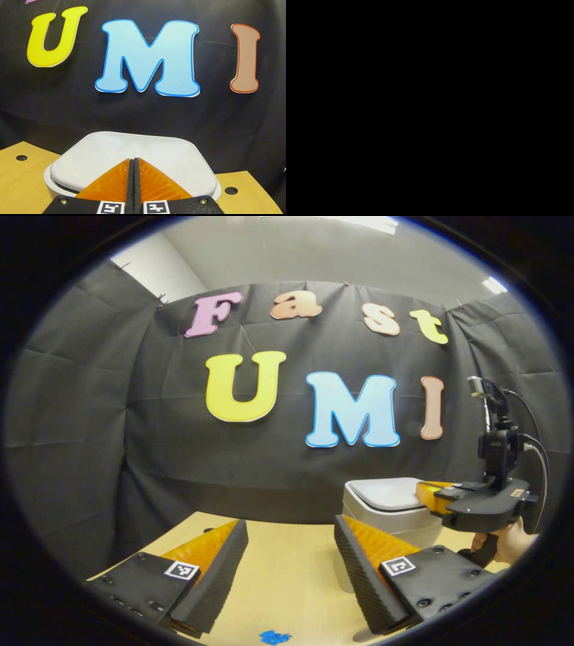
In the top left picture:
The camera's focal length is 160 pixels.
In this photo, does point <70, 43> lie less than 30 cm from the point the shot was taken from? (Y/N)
N
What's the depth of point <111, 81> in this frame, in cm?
Maybe 48.2 cm.
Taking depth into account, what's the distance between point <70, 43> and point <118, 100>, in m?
roughly 0.305 m
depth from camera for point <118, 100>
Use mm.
I'd say 503 mm.
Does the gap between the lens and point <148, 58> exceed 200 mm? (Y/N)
Y
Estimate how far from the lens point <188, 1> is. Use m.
0.417 m from the camera.
